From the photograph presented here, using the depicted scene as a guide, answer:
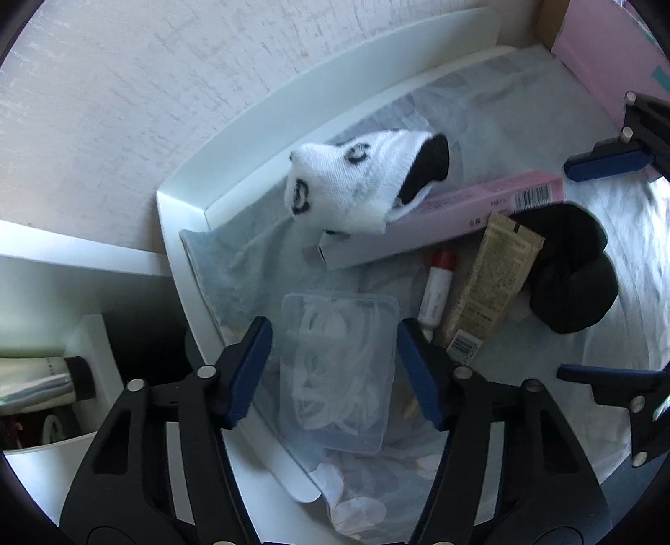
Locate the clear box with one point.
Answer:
(337, 369)

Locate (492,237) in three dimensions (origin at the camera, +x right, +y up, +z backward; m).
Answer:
(0.065, 0.016, -0.091)

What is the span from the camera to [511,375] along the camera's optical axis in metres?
0.11

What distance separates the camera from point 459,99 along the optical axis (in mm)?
131

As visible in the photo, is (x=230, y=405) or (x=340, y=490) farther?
(x=340, y=490)

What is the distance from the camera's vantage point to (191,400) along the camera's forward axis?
0.201 ft

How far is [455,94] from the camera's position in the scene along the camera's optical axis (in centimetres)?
13.2

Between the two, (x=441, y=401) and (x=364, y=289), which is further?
(x=364, y=289)

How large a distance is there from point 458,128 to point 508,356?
0.460 feet

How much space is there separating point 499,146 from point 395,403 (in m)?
0.17

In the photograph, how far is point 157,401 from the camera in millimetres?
61

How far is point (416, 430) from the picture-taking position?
0.12 m

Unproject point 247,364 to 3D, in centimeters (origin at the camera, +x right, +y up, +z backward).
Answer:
(-3.1, -3.1, -8.5)

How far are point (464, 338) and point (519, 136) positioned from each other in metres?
0.14

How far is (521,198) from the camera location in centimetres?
9.3

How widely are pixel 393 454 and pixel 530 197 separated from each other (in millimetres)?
158

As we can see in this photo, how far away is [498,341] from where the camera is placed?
11.4 cm

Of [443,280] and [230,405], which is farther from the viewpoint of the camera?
[443,280]
